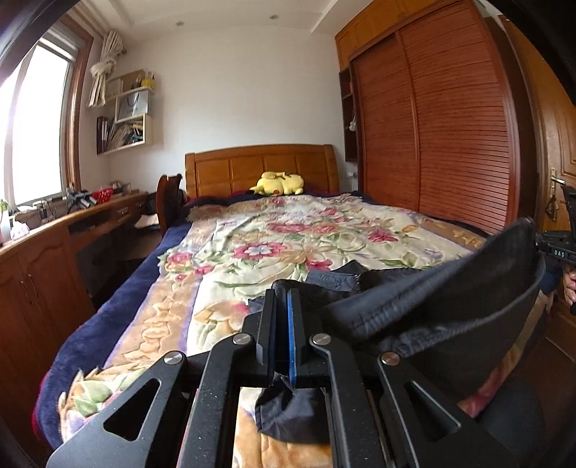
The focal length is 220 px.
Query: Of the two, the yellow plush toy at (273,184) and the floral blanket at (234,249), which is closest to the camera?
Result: The floral blanket sits closer.
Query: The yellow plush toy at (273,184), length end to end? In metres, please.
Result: It comes to about 0.387 m.
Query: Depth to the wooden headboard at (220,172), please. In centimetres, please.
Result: Looks like 182.7 cm.
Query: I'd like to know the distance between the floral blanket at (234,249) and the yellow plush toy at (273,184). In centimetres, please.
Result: Just about 104.7 cm.
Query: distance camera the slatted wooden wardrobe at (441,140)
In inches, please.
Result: About 37.5 in from the camera.
